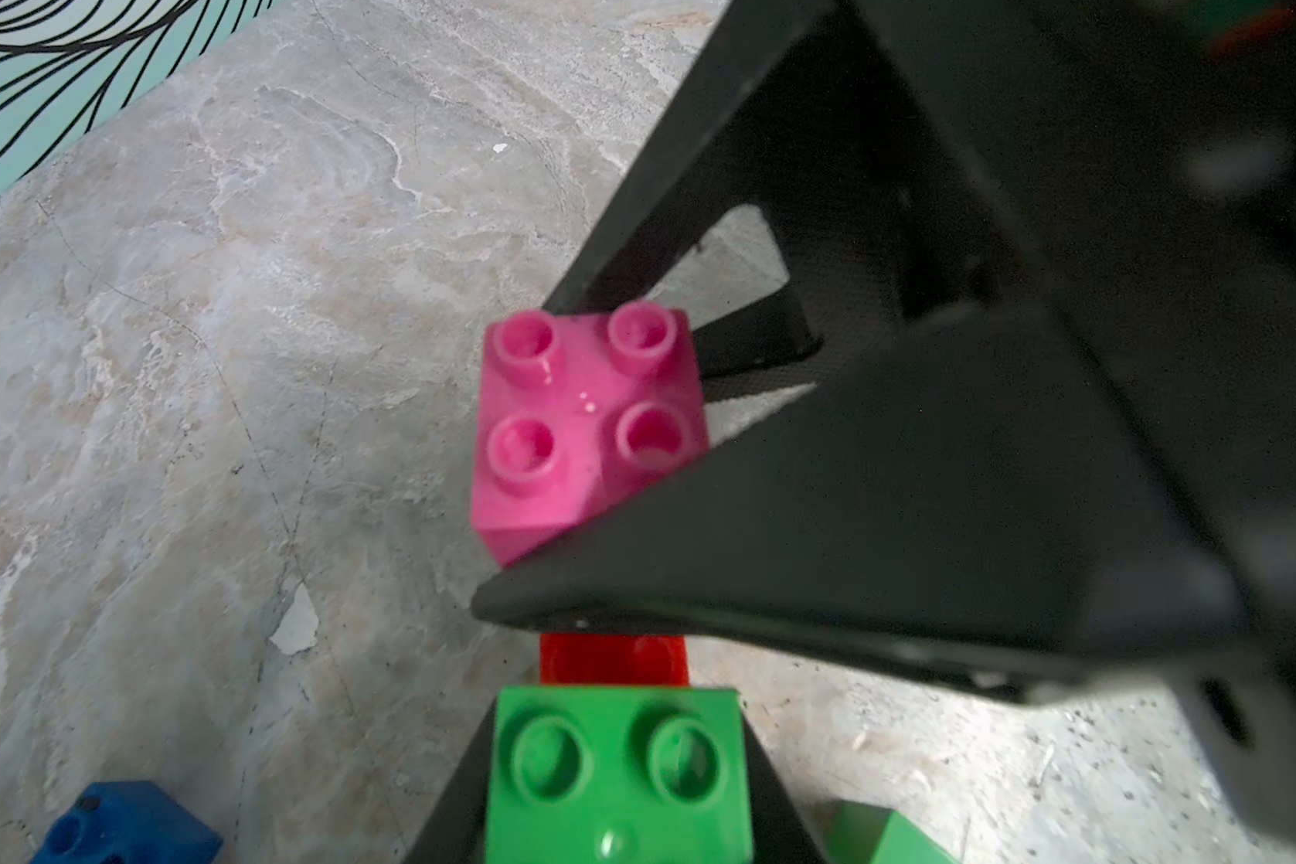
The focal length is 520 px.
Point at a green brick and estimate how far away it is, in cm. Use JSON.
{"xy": [621, 770], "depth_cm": 6.2}
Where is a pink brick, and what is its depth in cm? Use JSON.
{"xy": [590, 422], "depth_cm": 6.9}
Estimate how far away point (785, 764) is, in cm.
14.6
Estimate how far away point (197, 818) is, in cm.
14.5
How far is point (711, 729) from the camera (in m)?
0.062
